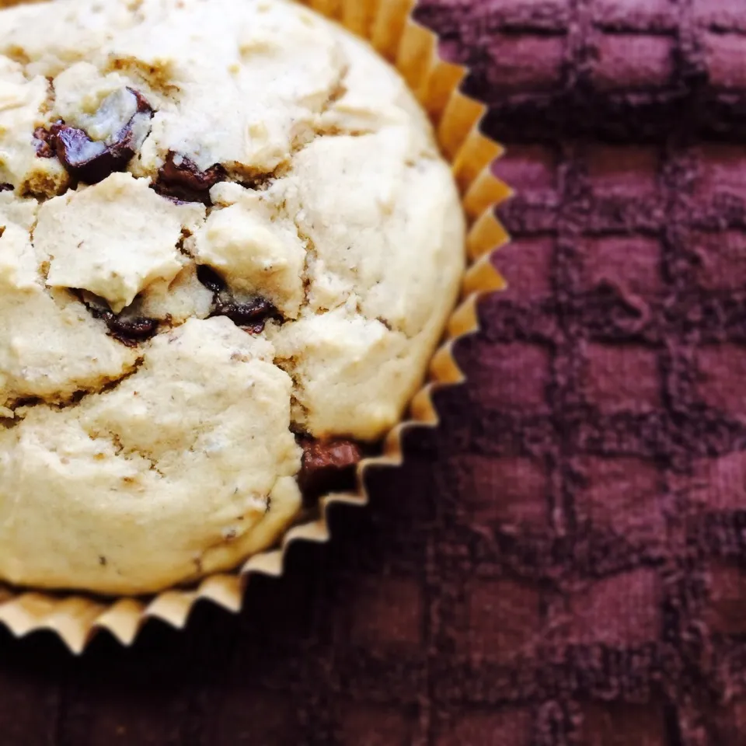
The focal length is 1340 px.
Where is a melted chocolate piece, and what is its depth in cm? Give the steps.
Location: (91, 150)
Edge pixels: (40, 156), (151, 116)
Size in the image = sqrt((151 - 40)^2 + (156 - 116)^2) = 118 px
True size: about 1.3 cm
Depth = focal length * true size / size in the image = 1340 * 1.3 / 118 = 14.8 cm
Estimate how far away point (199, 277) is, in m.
0.148
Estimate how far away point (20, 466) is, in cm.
14.6
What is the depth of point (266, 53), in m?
0.155
